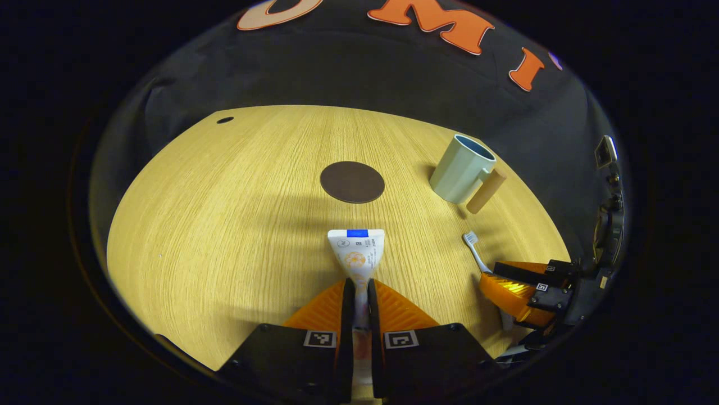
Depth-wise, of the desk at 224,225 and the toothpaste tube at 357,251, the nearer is the toothpaste tube.
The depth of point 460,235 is 21.3 centimetres.
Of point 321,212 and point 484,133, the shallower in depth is point 321,212.
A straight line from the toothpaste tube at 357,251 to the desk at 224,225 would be 15.2 centimetres long.
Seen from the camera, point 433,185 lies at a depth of 26.5 centimetres.
